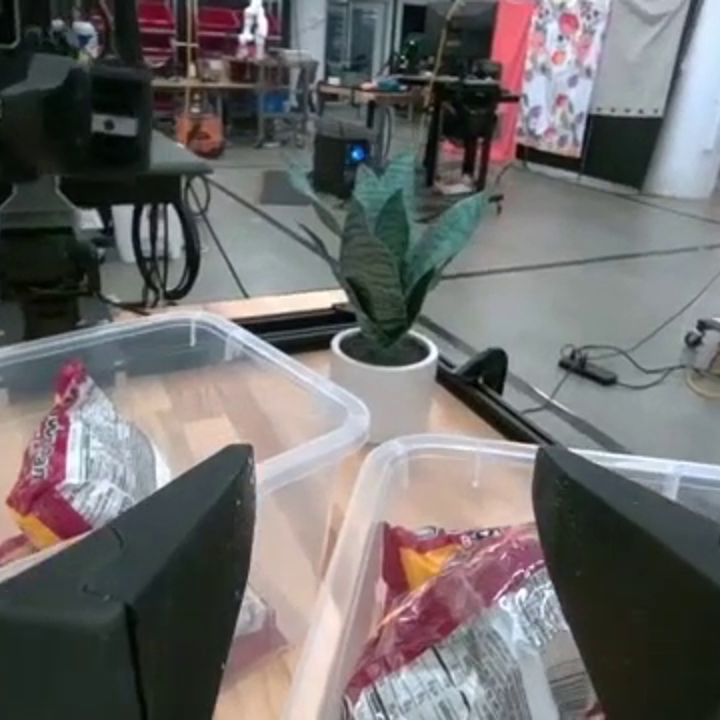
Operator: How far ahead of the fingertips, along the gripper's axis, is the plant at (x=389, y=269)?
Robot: 16.5 in ahead.
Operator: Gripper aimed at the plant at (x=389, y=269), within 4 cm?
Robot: no
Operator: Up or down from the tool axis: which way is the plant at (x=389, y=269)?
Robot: Move down.
